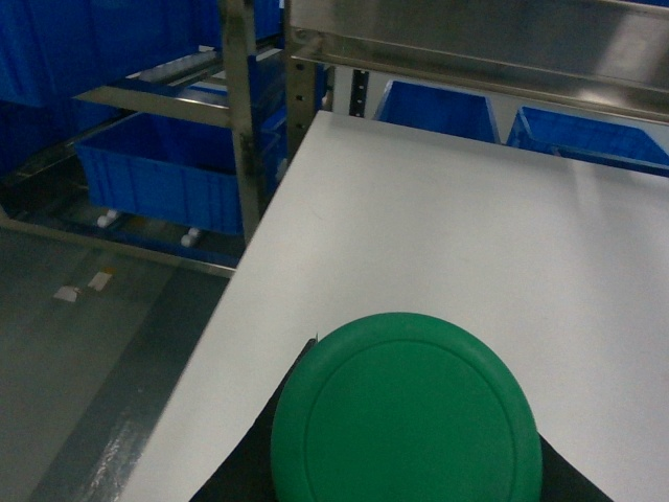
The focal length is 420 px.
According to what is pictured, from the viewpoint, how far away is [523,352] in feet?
1.107

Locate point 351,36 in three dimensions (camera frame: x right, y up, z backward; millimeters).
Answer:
(11, 242, -450)

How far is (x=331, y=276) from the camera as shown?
0.375 meters

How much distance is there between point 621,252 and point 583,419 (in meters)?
0.214

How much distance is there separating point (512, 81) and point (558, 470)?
18.60 inches

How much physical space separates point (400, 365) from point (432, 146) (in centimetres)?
50.0

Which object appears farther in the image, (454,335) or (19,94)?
(19,94)

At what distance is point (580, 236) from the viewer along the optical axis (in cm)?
44.3

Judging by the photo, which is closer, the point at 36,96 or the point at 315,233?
the point at 315,233

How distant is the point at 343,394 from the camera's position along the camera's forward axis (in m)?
0.065

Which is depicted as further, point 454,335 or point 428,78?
point 428,78

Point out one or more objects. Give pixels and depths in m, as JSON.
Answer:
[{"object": "green button", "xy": [406, 413], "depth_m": 0.065}]

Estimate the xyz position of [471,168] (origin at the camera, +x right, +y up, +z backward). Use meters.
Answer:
(0.159, 0.110, -0.506)

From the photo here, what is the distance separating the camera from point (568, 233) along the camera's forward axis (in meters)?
0.444

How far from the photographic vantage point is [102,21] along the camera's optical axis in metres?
0.611

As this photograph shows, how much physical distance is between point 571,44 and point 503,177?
15.0 centimetres

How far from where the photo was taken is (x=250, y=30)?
0.613 m

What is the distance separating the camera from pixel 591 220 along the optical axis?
0.464 metres
